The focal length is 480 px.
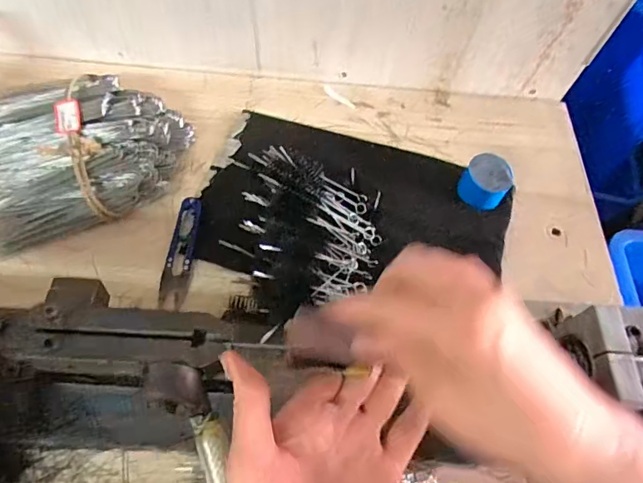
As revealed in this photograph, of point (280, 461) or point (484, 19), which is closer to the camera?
point (280, 461)

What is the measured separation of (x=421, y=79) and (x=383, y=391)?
44.0 cm

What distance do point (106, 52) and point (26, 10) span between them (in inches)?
3.40

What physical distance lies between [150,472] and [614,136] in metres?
1.28

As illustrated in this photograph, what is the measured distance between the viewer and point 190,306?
1.479 feet

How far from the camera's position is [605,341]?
0.28 metres

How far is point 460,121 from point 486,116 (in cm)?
3.7

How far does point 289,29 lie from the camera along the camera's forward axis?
53.8 centimetres

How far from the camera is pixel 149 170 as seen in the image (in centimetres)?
48.4

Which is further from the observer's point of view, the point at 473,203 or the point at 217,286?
the point at 473,203

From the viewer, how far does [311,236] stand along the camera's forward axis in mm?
427

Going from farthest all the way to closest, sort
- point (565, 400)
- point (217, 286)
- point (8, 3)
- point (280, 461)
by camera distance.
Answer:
point (8, 3) > point (217, 286) > point (280, 461) > point (565, 400)

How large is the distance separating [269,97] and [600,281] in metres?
0.42

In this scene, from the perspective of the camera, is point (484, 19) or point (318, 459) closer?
point (318, 459)

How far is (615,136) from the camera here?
121.6 cm

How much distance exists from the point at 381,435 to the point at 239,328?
0.525 feet

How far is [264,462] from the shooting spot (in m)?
0.24

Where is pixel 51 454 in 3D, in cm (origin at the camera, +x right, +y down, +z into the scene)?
(-21.6, 17.0, 38.2)

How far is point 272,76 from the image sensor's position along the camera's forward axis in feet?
1.96

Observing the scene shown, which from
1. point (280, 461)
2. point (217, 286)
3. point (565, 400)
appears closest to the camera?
point (565, 400)

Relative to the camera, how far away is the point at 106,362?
0.27 metres

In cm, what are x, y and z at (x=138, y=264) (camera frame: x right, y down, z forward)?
(-17.8, 2.2, 46.6)

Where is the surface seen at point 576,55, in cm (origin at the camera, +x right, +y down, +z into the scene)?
(29.6, -21.7, 56.9)
